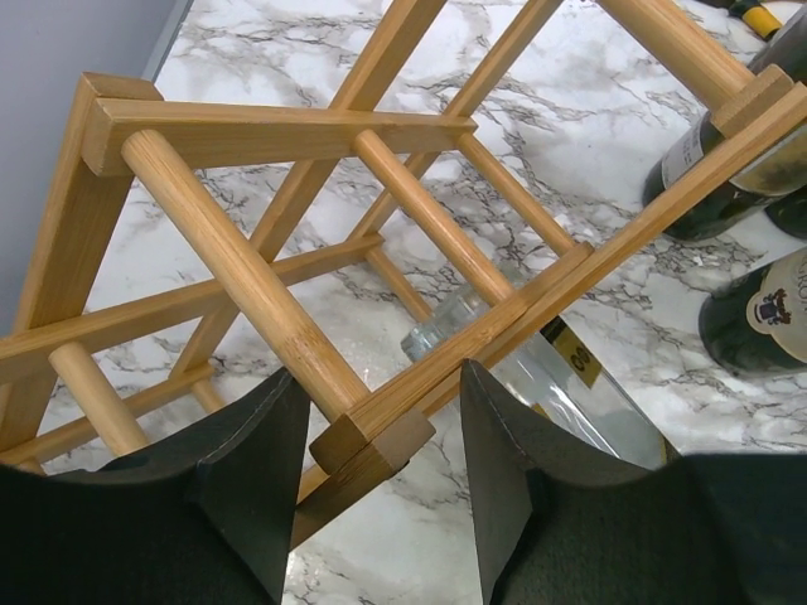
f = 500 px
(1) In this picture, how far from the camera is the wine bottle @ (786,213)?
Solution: Roughly 15.0 inches.
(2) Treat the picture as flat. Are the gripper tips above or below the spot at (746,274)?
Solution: Below.
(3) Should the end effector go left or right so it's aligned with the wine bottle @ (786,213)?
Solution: Right.
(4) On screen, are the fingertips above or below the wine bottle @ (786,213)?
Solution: Below.
